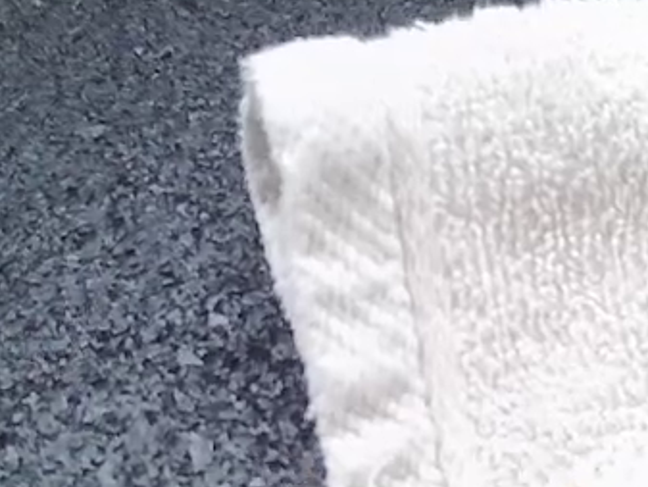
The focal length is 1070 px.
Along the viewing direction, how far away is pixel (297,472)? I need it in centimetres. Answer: 13.0 centimetres
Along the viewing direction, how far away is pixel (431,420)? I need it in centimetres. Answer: 12.2 centimetres
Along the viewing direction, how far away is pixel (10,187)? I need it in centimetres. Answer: 16.1 centimetres
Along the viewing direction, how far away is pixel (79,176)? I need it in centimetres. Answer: 16.1 centimetres
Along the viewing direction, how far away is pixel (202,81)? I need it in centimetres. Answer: 17.2 centimetres
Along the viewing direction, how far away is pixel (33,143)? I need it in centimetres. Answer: 16.6 centimetres
